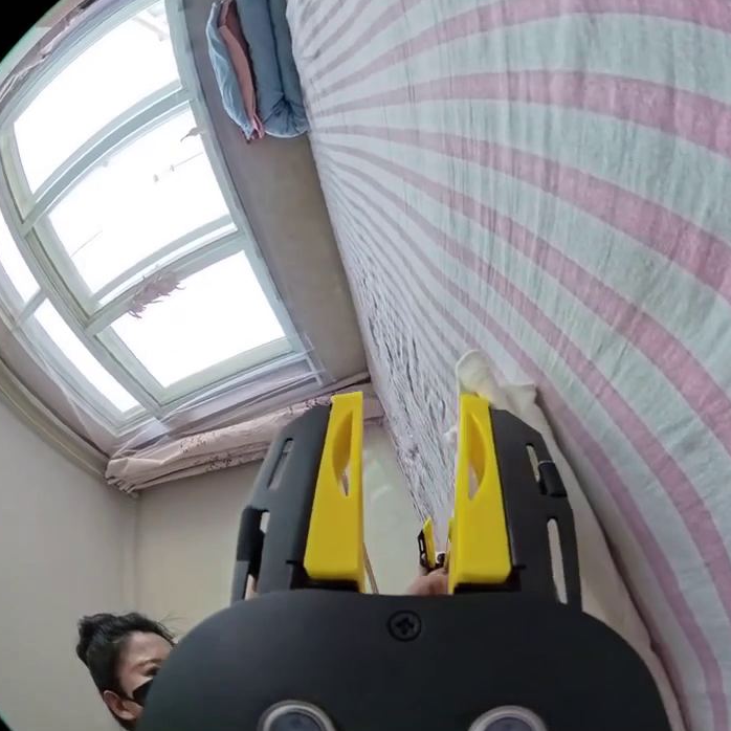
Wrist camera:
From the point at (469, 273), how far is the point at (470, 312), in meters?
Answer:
0.03 meters
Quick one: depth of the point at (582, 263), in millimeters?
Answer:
97 millimeters
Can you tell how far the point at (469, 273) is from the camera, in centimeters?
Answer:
21 centimeters
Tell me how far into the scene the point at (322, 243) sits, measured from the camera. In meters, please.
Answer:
1.50 meters
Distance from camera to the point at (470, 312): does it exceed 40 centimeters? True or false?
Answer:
false
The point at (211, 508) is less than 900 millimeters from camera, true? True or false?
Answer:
false
